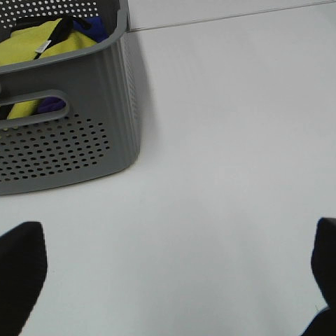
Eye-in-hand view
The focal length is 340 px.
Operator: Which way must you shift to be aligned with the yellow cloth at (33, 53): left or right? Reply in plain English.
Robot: To grasp the yellow cloth at (33, 53), the jaws have to slide left.
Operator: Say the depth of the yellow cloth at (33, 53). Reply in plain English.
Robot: From the viewpoint of this photo, the yellow cloth at (33, 53) is 457 millimetres away.
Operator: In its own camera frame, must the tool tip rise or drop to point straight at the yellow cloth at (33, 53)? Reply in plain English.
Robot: Going by the hand-eye camera, the hand must shift toward the yellow cloth at (33, 53) up.
